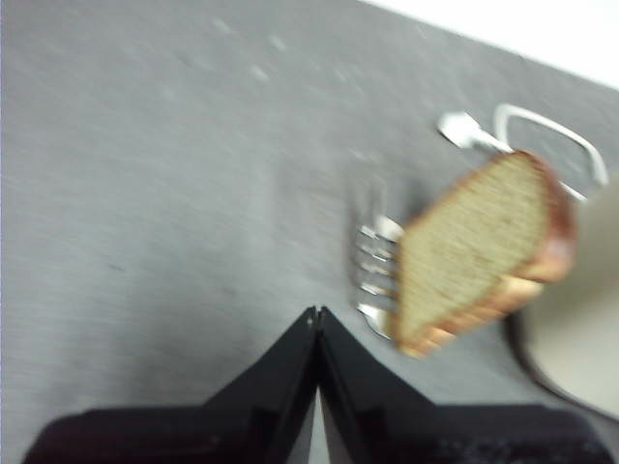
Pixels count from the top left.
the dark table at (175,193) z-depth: 34 cm
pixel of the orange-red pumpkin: not in this picture
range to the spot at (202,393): 26 cm
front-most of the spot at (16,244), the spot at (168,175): the spot at (16,244)
